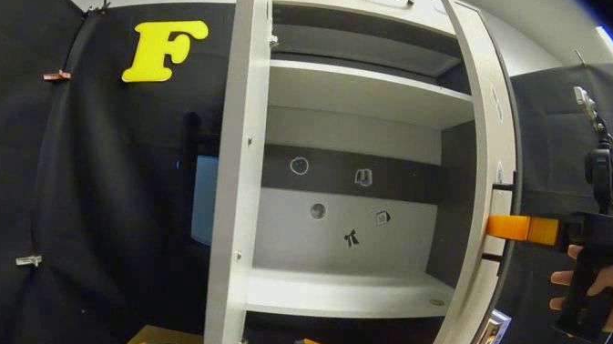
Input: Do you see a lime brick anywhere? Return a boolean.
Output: false
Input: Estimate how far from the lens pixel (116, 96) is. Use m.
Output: about 0.819 m
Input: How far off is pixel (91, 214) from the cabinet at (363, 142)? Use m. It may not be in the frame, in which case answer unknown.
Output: about 0.883 m
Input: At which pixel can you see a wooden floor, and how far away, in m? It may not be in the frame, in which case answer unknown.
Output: unknown
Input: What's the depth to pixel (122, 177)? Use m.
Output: about 0.803 m
